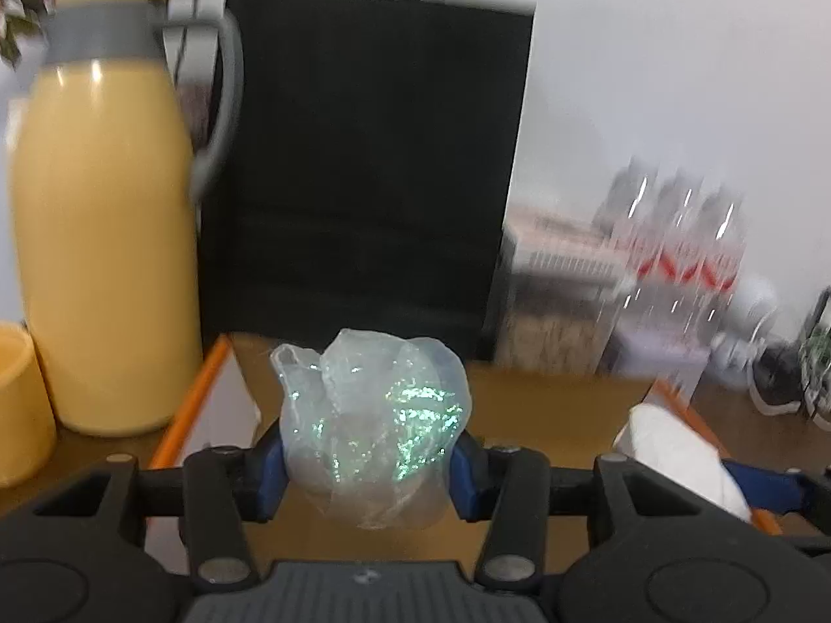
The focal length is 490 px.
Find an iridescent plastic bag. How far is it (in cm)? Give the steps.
Position in the image: (373, 413)
Endpoints: (282, 441), (468, 416)
Apparent span = √((468 − 282)² + (441 − 416)²) = 188 px
Physical span ≈ 5.0 cm
Depth = focal length × physical span ÷ apparent span = 490 × 5.0 ÷ 188 = 13.0 cm
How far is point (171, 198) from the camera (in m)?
0.285
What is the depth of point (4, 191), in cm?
51.4
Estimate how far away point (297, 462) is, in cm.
11.7
